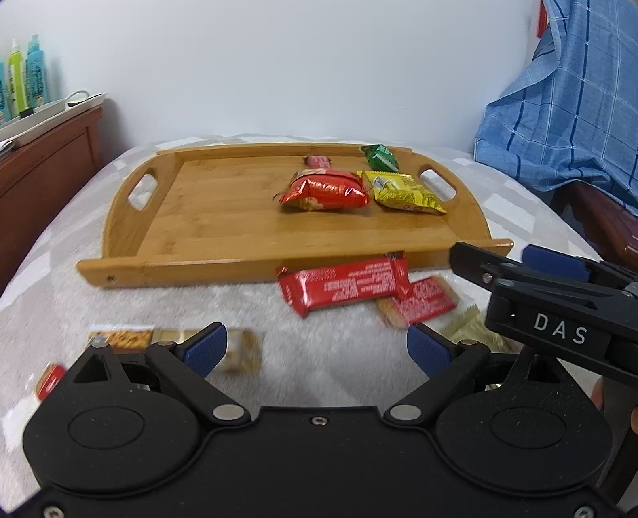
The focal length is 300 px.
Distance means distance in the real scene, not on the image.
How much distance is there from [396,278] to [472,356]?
0.423 feet

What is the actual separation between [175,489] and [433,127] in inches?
30.80

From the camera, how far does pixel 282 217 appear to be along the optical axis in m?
0.279

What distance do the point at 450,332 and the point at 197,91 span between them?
0.631 metres

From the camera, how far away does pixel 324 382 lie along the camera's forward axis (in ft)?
0.556

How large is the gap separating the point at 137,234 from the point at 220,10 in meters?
0.510

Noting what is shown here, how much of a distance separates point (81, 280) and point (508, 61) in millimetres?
952

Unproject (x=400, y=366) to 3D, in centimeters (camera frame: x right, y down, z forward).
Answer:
(5.2, 6.9, 17.9)

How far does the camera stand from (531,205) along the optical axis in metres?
0.418

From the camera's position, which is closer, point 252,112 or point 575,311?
point 575,311

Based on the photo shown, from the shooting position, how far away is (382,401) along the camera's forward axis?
0.530ft

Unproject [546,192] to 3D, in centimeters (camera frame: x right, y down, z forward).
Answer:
(59.9, -17.3, 61.4)

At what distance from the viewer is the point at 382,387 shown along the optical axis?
0.169 meters

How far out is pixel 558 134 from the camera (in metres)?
0.537

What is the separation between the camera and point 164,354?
0.273 ft

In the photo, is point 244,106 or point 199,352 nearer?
point 199,352

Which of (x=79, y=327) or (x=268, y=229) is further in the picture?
(x=268, y=229)

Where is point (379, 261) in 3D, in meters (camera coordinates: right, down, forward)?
(0.043, 0.002, 0.209)

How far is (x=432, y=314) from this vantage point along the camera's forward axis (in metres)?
0.205

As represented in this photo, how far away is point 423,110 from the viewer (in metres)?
0.626

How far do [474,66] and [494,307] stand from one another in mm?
745

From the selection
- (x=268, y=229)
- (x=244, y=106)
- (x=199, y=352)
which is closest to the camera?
(x=199, y=352)

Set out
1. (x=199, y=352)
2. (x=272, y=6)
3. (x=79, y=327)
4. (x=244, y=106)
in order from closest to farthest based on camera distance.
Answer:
1. (x=199, y=352)
2. (x=79, y=327)
3. (x=272, y=6)
4. (x=244, y=106)
